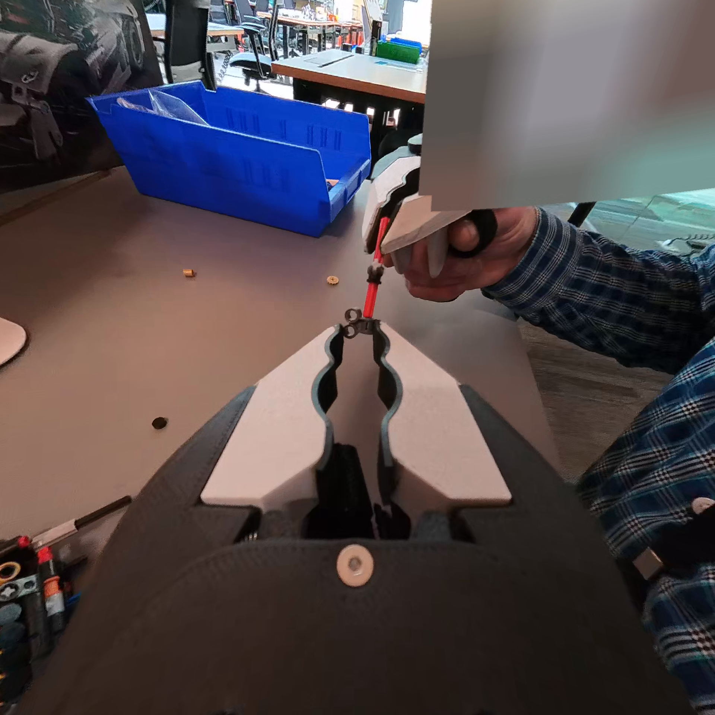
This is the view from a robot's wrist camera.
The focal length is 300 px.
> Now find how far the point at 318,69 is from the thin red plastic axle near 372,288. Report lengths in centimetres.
166 centimetres.
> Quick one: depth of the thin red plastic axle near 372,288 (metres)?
0.15 metres.
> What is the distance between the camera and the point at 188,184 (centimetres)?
39 centimetres.
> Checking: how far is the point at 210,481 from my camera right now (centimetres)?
7 centimetres.
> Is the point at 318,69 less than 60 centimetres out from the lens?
No.
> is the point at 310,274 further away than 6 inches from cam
Yes.
